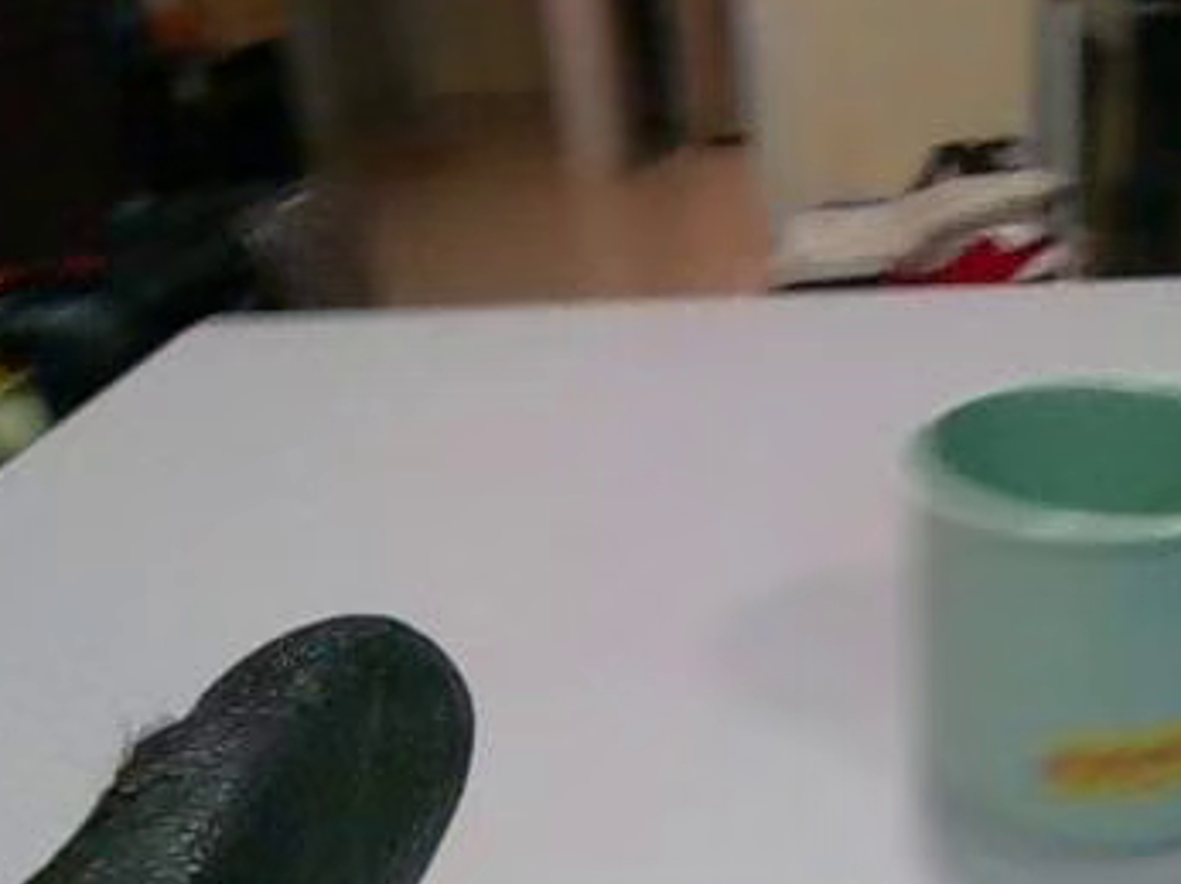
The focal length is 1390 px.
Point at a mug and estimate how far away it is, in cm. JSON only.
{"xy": [1114, 592], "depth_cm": 26.0}
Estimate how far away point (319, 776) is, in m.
0.077
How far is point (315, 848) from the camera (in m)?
0.075
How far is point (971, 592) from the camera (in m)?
0.276
